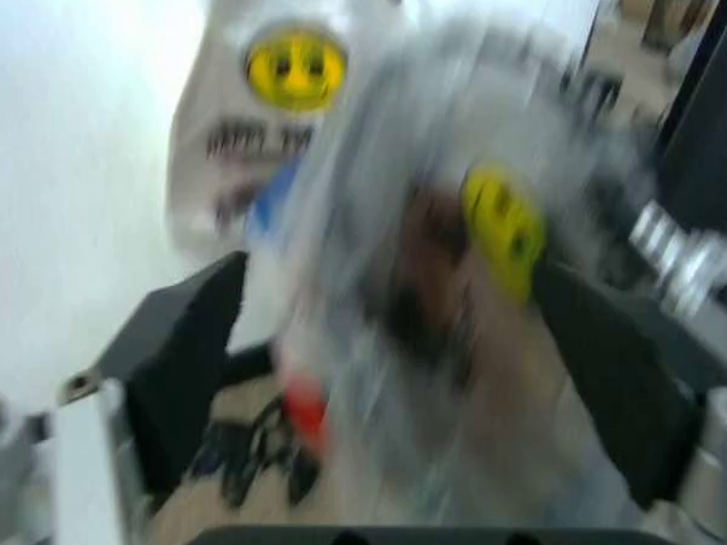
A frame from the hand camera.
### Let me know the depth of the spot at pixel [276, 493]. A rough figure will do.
about 47 centimeters

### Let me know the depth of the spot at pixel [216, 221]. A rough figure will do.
about 45 centimeters

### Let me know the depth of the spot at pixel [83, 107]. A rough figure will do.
about 36 centimeters

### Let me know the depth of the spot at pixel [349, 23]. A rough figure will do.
about 40 centimeters

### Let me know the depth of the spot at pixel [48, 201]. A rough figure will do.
about 38 centimeters

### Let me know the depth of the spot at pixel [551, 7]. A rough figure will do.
about 57 centimeters

